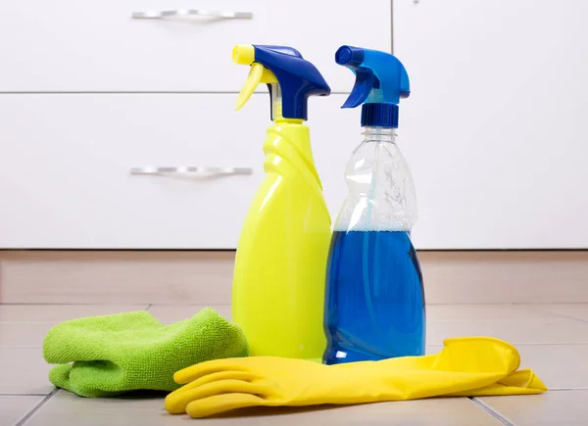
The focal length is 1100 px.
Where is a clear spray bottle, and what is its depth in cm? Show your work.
Position in the image: (373, 228)
Endpoints: (373, 357), (376, 52)
Size in the image = sqrt((376 - 373)**2 + (357 - 52)**2) = 305 px
True size ~ 26.7 cm
Distance = focal length * true size / size in the image = 1100 * 26.7 / 305 = 96.3 cm
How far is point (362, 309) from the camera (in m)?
0.945
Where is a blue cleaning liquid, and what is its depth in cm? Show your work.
Position in the image: (373, 298)
Endpoints: (372, 359), (373, 231)
Size in the image = sqrt((373 - 372)**2 + (359 - 231)**2) = 128 px
True size ~ 11.1 cm
Distance = focal length * true size / size in the image = 1100 * 11.1 / 128 = 95.4 cm
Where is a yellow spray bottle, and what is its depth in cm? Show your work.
Position in the image: (282, 215)
Endpoints: (282, 48), (282, 354)
Size in the image = 354 - 48 = 306 px
True size ~ 27.5 cm
Distance = focal length * true size / size in the image = 1100 * 27.5 / 306 = 98.9 cm
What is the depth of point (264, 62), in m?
1.007
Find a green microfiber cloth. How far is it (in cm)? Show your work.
Position in the image: (135, 351)
Endpoints: (47, 360), (245, 339)
Size in the image = sqrt((245 - 47)**2 + (360 - 339)**2) = 199 px
True size ~ 16.4 cm
Distance = focal length * true size / size in the image = 1100 * 16.4 / 199 = 90.7 cm
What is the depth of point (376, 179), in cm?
98.6
